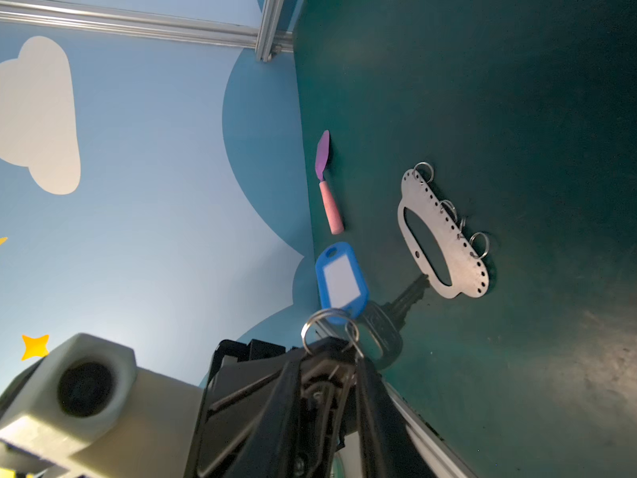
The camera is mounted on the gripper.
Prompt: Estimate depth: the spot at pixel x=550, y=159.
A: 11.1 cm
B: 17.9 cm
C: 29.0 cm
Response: B

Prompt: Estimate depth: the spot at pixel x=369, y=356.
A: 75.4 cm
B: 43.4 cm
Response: B

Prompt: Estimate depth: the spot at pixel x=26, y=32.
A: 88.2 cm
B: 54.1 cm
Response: B

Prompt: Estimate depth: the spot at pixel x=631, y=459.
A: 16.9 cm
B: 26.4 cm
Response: A

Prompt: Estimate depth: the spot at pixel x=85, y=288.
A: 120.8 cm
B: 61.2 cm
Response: B

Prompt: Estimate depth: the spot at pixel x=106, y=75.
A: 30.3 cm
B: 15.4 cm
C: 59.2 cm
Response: C

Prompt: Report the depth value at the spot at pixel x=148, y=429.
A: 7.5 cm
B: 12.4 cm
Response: B

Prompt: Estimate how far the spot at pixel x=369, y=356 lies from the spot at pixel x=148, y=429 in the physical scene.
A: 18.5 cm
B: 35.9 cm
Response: B

